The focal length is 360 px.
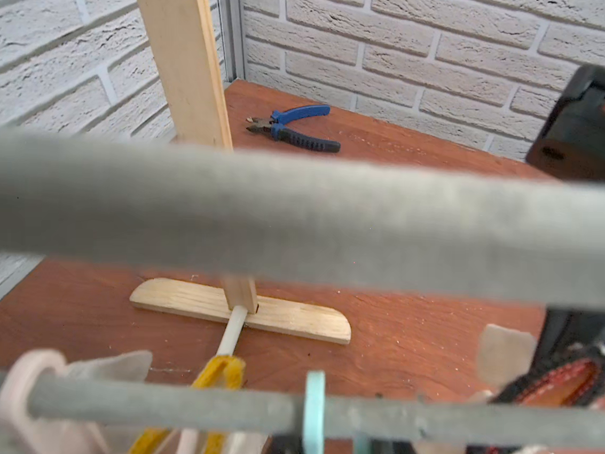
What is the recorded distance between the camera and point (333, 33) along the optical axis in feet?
2.016

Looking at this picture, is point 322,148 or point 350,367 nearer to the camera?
point 350,367

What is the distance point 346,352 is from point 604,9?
55.1cm

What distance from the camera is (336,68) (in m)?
0.650

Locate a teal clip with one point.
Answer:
(315,408)

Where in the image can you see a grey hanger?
(169, 406)

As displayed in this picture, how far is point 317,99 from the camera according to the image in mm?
703

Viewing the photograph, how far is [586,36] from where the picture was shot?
471mm

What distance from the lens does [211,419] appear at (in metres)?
0.087

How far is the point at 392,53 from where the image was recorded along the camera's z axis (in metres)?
0.595

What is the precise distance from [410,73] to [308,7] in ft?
0.667

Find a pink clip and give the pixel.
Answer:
(25, 387)

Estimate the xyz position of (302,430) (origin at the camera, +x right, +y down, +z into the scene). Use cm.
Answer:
(0.1, 4.1, 8.0)

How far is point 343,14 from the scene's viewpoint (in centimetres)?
58.8

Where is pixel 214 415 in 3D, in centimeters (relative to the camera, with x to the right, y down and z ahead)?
(-2.0, 4.0, 8.6)

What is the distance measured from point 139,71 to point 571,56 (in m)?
0.626

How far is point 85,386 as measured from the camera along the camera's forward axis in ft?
0.299

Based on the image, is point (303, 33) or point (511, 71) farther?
point (303, 33)

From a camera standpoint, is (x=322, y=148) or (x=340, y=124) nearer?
(x=322, y=148)

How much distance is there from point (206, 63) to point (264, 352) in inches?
10.48
